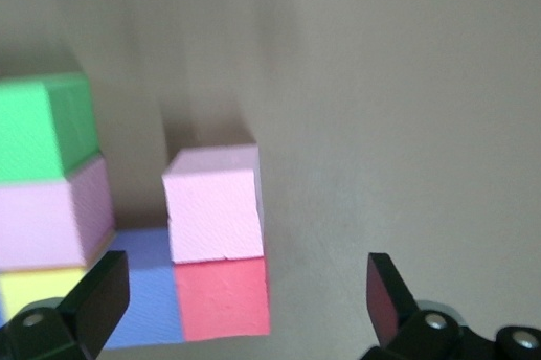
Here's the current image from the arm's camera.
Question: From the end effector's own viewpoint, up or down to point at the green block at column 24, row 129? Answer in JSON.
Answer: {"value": "up"}

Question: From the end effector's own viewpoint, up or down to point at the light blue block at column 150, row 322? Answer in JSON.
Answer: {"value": "down"}

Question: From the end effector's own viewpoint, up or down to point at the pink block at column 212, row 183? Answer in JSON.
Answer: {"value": "up"}

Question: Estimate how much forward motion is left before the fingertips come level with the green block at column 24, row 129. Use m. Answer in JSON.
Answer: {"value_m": 0.086}

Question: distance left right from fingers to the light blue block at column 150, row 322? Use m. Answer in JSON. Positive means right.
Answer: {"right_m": -0.072}

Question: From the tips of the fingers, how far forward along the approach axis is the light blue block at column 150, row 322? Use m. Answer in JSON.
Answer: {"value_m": 0.097}

